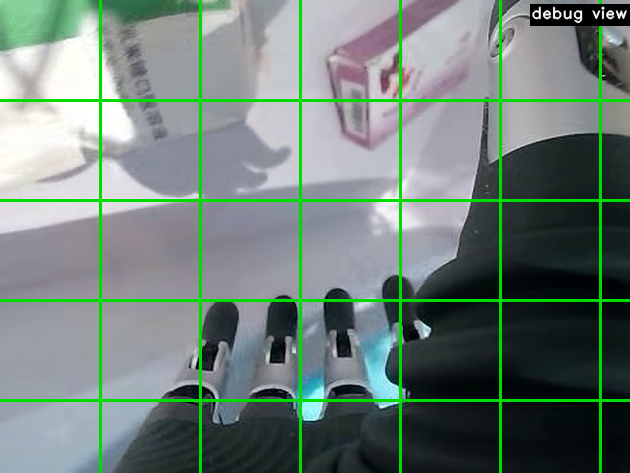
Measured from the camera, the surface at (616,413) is 3.9cm away.
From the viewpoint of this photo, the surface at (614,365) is 4.1cm away.
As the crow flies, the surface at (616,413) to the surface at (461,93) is 33.4cm.
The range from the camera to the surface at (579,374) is 4.1cm.
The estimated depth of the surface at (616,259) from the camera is 4.6cm.
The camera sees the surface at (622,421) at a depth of 3.9cm.
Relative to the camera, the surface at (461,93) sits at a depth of 32.9cm.
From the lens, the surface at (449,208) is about 35.0cm away.
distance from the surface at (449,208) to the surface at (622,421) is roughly 32.6cm
